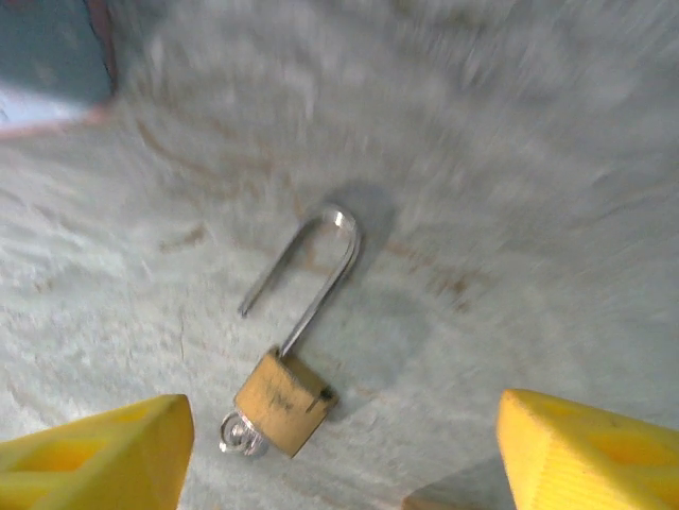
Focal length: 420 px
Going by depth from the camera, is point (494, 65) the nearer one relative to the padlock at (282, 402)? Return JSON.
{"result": true}

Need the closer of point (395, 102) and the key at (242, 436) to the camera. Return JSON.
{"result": "point (395, 102)"}

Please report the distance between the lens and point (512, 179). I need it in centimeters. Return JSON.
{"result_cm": 12.2}

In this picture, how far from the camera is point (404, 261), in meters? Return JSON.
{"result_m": 0.135}

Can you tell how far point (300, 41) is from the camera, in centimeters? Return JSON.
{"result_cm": 13.8}

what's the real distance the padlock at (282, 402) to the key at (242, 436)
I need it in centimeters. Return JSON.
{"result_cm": 3.6}

